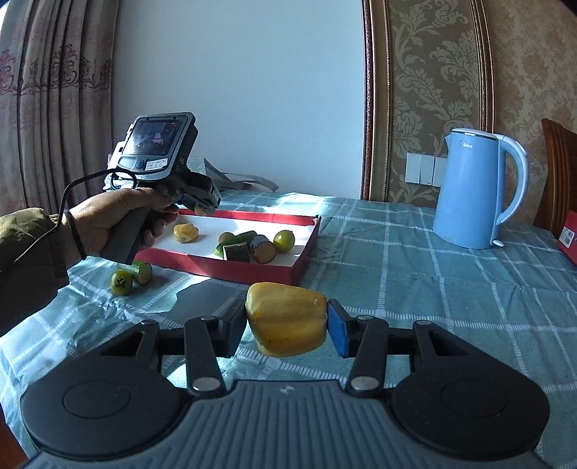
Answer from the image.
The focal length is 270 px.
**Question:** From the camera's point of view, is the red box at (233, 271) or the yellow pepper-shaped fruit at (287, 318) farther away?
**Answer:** the red box

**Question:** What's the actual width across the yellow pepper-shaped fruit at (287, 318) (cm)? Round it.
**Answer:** 4 cm

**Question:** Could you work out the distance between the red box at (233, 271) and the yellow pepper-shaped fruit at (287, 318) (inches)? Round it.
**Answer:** 9 in

